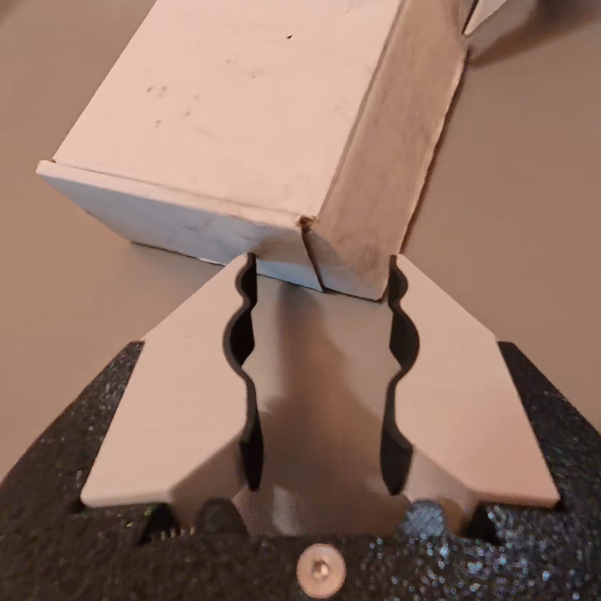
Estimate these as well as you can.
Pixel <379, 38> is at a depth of 5.6 inches.
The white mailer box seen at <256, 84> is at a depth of 5.8 inches.
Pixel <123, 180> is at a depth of 5.6 inches.
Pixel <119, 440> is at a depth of 2.9 inches.
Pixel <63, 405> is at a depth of 6.9 inches.
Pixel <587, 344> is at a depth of 5.6 inches.
